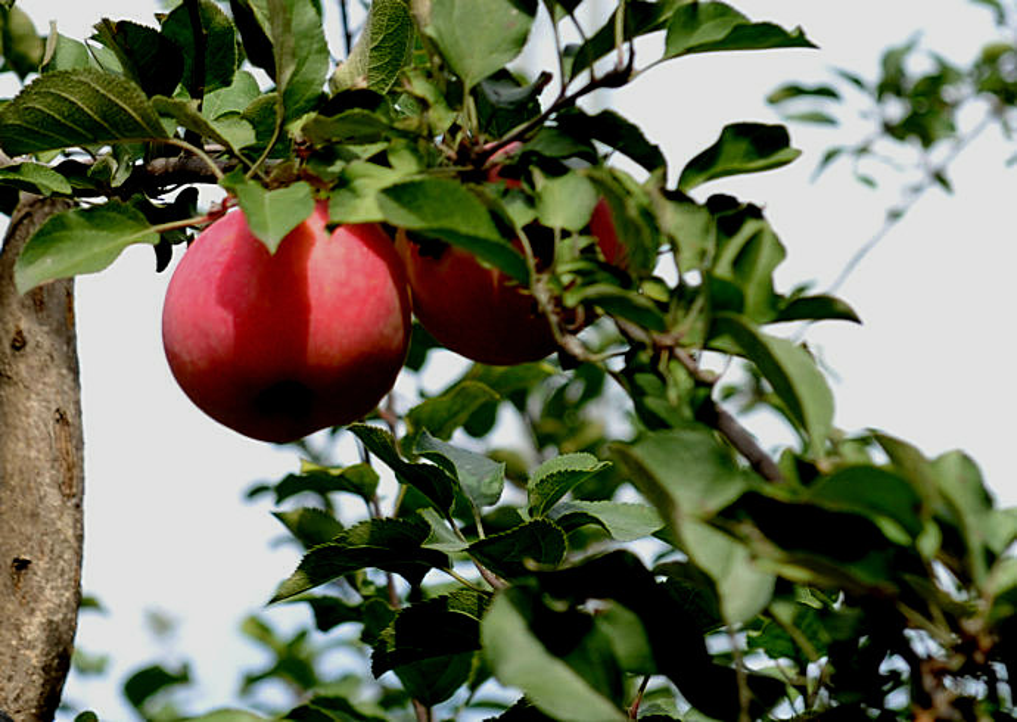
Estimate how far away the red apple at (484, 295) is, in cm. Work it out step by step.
Edges: (411, 297), (623, 262)
True span ≈ 6.8 cm
Apparent span = √((623 − 411)² + (297 − 262)²) = 215 px
Focal length ≈ 3040 px
Depth = focal length × true span ÷ apparent span = 3040 × 6.8 ÷ 215 = 96.1 cm
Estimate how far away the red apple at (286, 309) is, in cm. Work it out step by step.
Edges: (161, 322), (410, 322)
True span ≈ 7.8 cm
Apparent span = 410 − 161 = 249 px
Depth = focal length × true span ÷ apparent span = 3040 × 7.8 ÷ 249 = 95.2 cm
